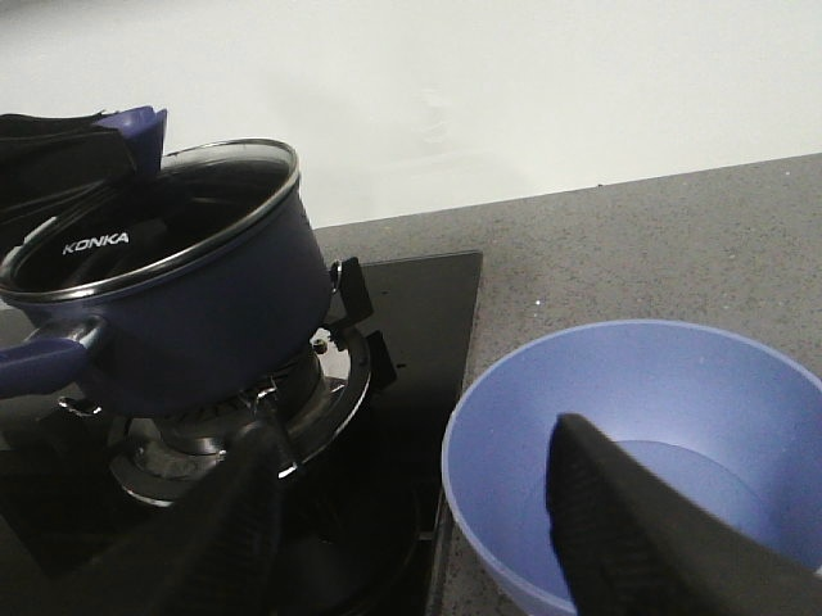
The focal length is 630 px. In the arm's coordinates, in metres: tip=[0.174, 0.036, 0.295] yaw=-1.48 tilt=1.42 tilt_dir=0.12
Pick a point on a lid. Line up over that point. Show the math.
Lid: pixel (78, 263)
Going straight down, the gripper lands: below the picture
Gap right in the picture: about -0.171 m
Gap up in the picture: about 0.195 m
Picture right, in the arm's axes = (cos(yaw), sin(yaw)) = (cos(-1.48), sin(-1.48)) = (0.091, -0.996)
Picture up, in the arm's axes = (-sin(yaw), cos(yaw)) = (0.996, 0.091)
Move = gap right * picture right + gap up * picture up = -0.171 * (0.091, -0.996) + 0.195 * (0.996, 0.091) = (0.179, 0.188) m
New position = tip + move = (0.174, 0.036) + (0.179, 0.188) = (0.353, 0.224) m
Length of the move = sqrt(0.179^2 + 0.188^2) = 0.260 m
Already lined up (within 0.02 m)? 0.260 >= 0.02, so no
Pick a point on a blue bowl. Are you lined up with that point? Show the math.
Blue bowl: pixel (717, 411)
Going straight down, the gripper lands: below the picture
Gap right in the picture: about 0.109 m
Gap up in the picture: about 0.134 m
Picture right, in the arm's axes = (cos(yaw), sin(yaw)) = (cos(-1.48), sin(-1.48)) = (0.091, -0.996)
Picture up, in the arm's axes = (-sin(yaw), cos(yaw)) = (0.996, 0.091)
Move = gap right * picture right + gap up * picture up = 0.109 * (0.091, -0.996) + 0.134 * (0.996, 0.091) = (0.143, -0.096) m
New position = tip + move = (0.174, 0.036) + (0.143, -0.096) = (0.317, -0.060) m
Length of the move = sqrt(0.143^2 + (-0.096)^2) = 0.172 m
Lined up (within 0.02 m)? 0.172 >= 0.02, so no
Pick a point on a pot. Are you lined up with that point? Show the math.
Pot: pixel (167, 291)
Going straight down, the gripper lands: below the picture
Gap right in the picture: about -0.126 m
Gap up in the picture: about 0.177 m
Picture right, in the arm's axes = (cos(yaw), sin(yaw)) = (cos(-1.48), sin(-1.48)) = (0.091, -0.996)
Picture up, in the arm's axes = (-sin(yaw), cos(yaw)) = (0.996, 0.091)
Move = gap right * picture right + gap up * picture up = -0.126 * (0.091, -0.996) + 0.177 * (0.996, 0.091) = (0.165, 0.142) m
New position = tip + move = (0.174, 0.036) + (0.165, 0.142) = (0.339, 0.178) m
Length of the move = sqrt(0.165^2 + 0.142^2) = 0.218 m
Lined up (within 0.02 m)? 0.218 >= 0.02, so no
